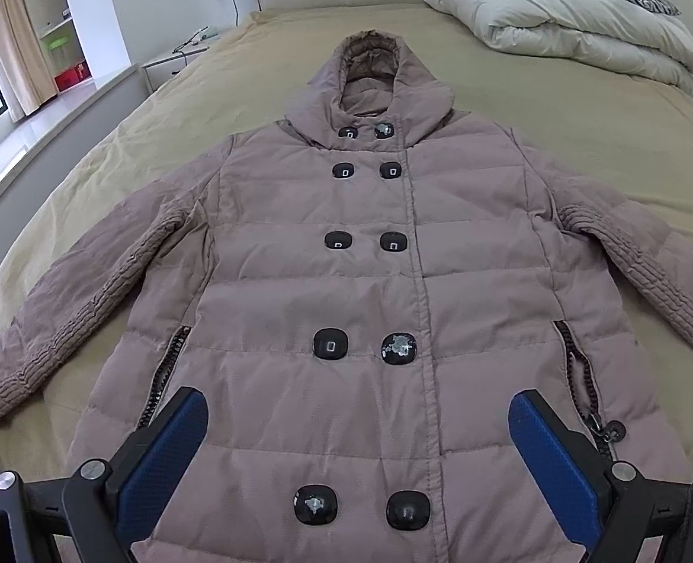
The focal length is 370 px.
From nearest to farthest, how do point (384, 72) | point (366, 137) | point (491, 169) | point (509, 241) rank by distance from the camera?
1. point (509, 241)
2. point (491, 169)
3. point (366, 137)
4. point (384, 72)

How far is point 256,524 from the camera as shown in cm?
19.2

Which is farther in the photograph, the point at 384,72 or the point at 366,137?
the point at 384,72

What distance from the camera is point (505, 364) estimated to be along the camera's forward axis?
0.246m

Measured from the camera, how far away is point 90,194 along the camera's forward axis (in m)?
0.498

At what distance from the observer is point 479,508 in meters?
0.184

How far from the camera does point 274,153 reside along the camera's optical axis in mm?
451

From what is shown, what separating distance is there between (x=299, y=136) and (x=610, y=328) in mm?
442

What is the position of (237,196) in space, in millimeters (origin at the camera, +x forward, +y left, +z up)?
(401, 126, 98)

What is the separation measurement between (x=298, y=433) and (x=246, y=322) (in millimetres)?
103

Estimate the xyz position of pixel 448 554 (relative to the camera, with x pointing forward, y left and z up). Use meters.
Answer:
(0.168, -0.060, -0.163)

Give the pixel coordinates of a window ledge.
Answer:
(13,145)

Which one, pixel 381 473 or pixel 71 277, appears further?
pixel 71 277

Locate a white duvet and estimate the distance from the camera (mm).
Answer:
[576, 32], 712 mm

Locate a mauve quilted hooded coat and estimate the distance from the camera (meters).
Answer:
(369, 287), 0.305 meters

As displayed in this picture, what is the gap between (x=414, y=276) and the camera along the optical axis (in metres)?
0.311

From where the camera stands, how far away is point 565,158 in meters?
0.450

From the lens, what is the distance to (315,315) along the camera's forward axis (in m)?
0.292

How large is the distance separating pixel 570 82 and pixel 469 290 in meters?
0.761

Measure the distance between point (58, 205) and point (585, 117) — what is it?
0.999m

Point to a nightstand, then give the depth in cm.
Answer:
[167,65], 153.4 cm
